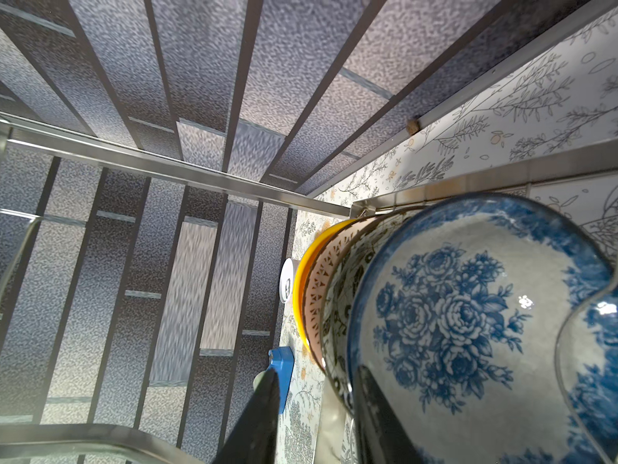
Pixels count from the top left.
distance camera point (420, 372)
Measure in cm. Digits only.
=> 12.7
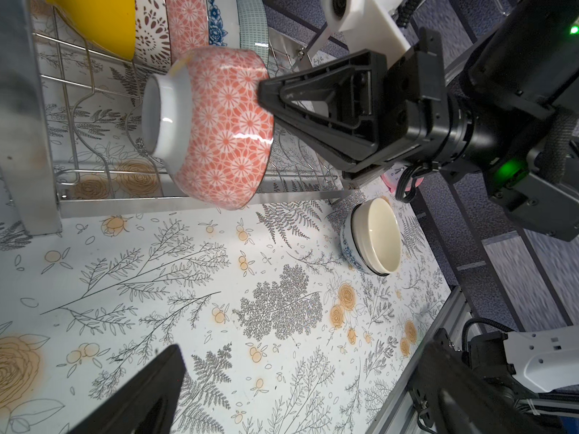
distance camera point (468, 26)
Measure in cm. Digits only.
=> 59.5
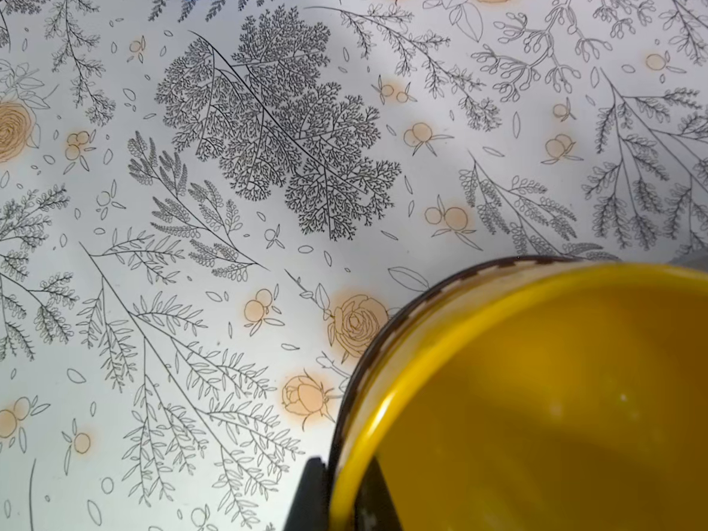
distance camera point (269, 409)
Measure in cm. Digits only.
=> 18.4
